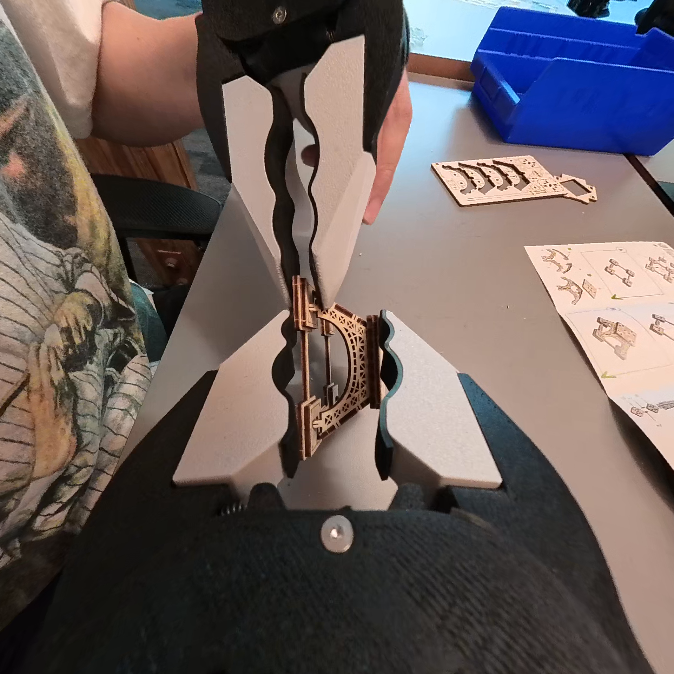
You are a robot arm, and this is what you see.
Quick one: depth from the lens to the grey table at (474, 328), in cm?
26.1 centimetres.
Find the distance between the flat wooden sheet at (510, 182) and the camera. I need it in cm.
38.2 centimetres.
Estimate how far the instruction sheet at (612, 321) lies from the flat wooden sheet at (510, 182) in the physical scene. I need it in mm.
229 millimetres.
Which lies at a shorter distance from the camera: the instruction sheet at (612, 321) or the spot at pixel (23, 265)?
The spot at pixel (23, 265).
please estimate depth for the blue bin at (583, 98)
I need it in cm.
38.7 centimetres.
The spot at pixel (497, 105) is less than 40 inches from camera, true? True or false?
True.
